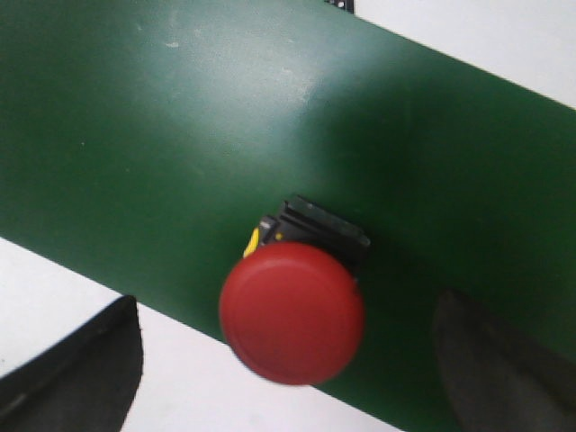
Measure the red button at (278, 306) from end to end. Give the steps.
Real span ~ 4.2 cm
Opposite edges: (227, 281), (357, 346)
Span in pixels = sqrt((357 - 227)**2 + (346 - 281)**2) = 145 px
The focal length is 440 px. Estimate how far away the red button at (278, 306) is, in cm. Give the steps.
Distance = focal length * real span / span in pixels = 440 * 4.2 / 145 = 12.7 cm
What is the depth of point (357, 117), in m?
0.177
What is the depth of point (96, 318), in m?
0.100
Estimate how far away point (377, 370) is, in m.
0.195
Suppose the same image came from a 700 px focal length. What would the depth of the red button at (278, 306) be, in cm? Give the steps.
Distance = focal length * real span / span in pixels = 700 * 4.2 / 145 = 20.3 cm
